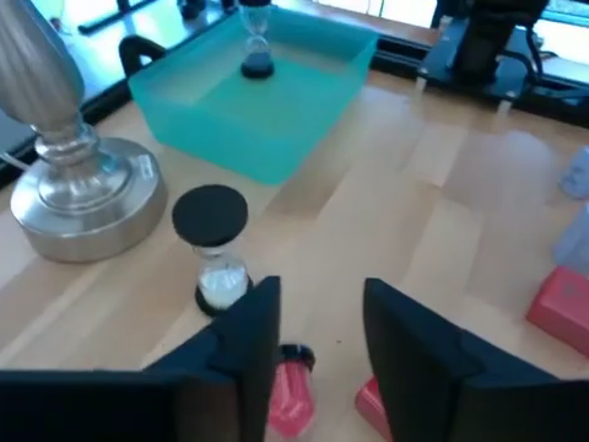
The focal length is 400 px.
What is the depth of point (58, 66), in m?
0.263
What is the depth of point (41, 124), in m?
0.282
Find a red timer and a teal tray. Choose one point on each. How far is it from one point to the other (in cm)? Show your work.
Red timer: at (290, 392), depth ≈ 23.8 cm
Teal tray: at (255, 87), depth ≈ 52.1 cm
Difference across the image ≈ 28.4 cm
Depth difference = 52.1 − 23.8 = 28.3 cm
Total distance = √(difference across the image² + depth difference²) = √(28.4² + 28.3²) = 40.1 cm
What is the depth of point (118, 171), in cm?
34.8
